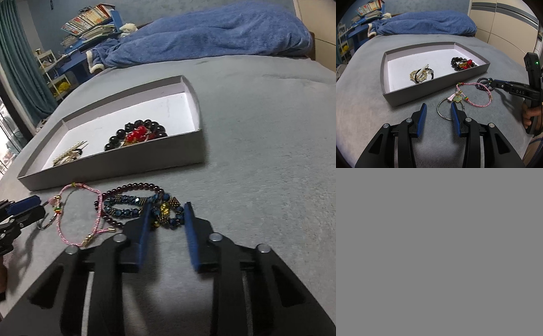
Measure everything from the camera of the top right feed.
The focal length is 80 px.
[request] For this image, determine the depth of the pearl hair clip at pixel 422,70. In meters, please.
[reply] About 0.172 meters
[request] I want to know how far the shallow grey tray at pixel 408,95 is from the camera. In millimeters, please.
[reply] About 115 millimeters
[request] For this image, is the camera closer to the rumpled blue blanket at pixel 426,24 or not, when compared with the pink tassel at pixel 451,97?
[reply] No
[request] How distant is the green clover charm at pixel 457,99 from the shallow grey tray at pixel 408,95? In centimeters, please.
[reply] About 8.4 centimeters
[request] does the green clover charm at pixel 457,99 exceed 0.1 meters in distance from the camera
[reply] Yes
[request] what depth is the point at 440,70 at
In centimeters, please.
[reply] About 20.4 centimeters
